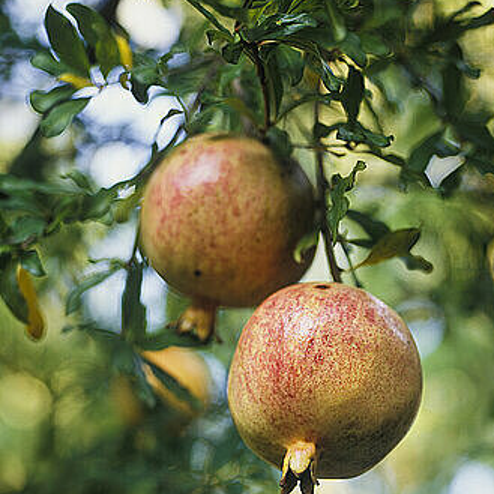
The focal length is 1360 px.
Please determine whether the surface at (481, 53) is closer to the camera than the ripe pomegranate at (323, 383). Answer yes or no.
No.
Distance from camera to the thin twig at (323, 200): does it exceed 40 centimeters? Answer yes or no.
Yes.
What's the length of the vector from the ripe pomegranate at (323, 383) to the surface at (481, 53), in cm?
Approx. 54.8 centimeters.
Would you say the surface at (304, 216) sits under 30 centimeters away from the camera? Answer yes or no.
No.
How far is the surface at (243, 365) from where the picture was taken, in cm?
Approx. 58.2 centimeters.
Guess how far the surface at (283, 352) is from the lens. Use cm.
Approx. 56.7 centimeters.
